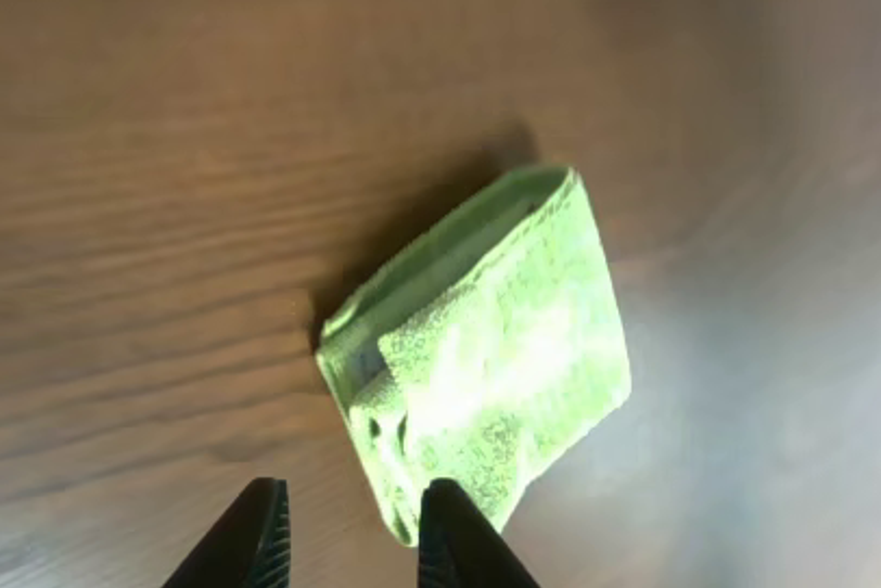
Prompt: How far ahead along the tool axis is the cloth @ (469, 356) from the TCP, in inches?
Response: 6.5 in

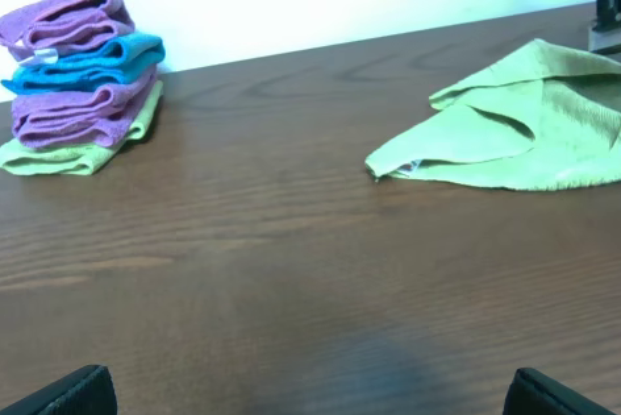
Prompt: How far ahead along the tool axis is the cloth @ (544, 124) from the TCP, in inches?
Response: 12.5 in

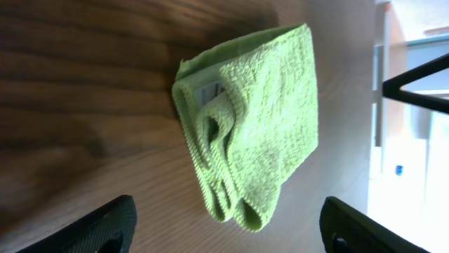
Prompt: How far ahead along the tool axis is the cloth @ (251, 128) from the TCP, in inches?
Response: 2.8 in

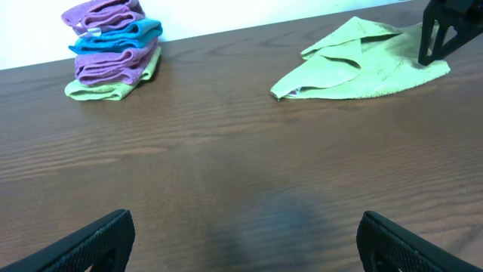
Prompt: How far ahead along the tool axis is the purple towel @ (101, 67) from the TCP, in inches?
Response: 13.2 in

